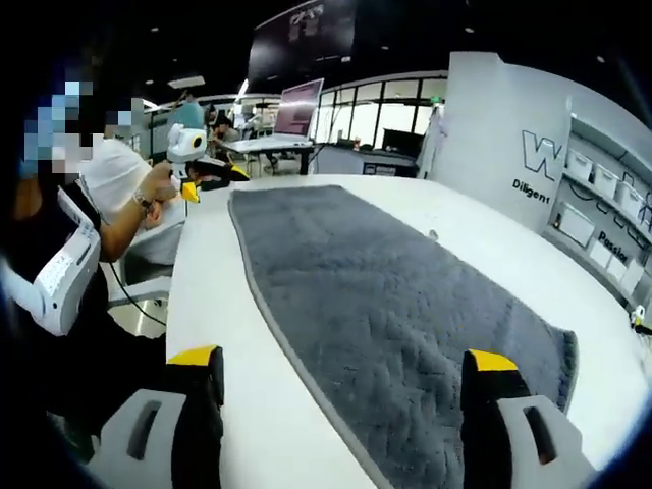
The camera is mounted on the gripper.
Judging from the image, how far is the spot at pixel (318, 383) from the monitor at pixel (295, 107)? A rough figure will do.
87cm.

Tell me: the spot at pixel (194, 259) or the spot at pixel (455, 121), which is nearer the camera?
The spot at pixel (194, 259).

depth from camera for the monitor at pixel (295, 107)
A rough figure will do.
69cm.

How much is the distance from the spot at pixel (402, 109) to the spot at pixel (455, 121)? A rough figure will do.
171cm.

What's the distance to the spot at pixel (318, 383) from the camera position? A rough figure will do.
15cm.

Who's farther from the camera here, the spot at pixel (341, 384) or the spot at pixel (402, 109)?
The spot at pixel (402, 109).

